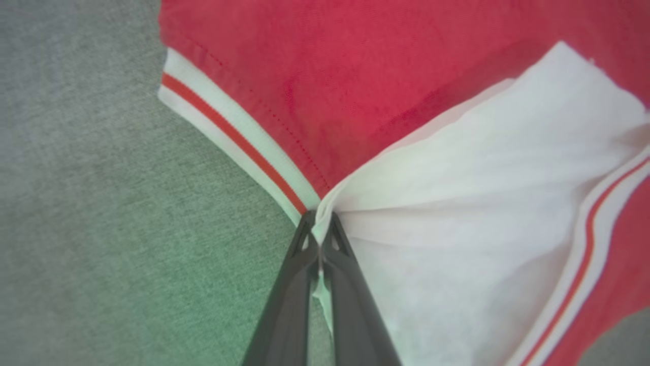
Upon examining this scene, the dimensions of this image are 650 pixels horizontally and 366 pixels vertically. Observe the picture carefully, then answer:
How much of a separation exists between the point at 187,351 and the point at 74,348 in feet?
0.169

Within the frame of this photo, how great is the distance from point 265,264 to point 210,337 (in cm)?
4.1

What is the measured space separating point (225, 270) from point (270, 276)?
0.019 m

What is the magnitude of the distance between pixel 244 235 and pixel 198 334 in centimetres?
4.9

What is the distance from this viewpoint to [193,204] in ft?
0.325

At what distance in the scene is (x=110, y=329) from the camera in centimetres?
10.2

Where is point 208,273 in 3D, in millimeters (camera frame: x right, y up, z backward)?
(-47, -40, -102)

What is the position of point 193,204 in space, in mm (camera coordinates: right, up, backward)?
(-52, -11, -99)

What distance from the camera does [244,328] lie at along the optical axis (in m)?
0.104

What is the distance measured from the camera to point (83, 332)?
0.334 feet

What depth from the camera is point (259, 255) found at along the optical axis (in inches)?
4.00

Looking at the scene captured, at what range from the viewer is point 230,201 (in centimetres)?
9.9

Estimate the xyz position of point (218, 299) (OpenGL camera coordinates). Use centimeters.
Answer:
(-4.4, -5.1, -10.3)

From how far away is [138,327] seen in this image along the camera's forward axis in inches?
4.05

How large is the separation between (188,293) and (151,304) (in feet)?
0.056

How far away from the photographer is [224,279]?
4.04 inches

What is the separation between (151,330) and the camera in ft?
0.339
